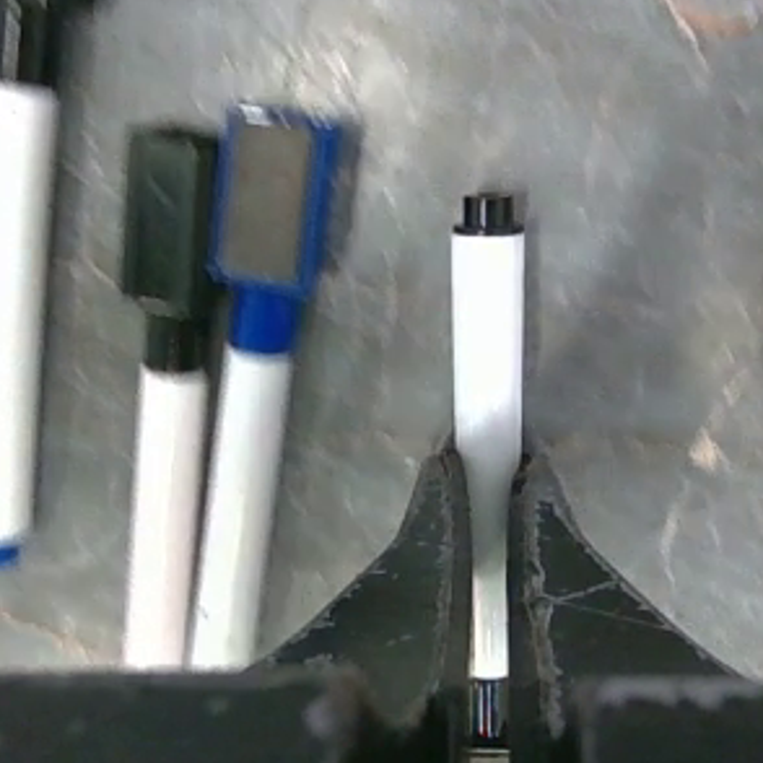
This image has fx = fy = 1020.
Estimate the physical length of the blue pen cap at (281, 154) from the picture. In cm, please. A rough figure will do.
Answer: 3 centimetres
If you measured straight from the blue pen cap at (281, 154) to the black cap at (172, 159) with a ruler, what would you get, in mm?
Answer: 15 millimetres
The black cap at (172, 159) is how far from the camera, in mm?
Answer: 131 millimetres
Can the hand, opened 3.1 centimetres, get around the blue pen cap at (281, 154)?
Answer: Yes
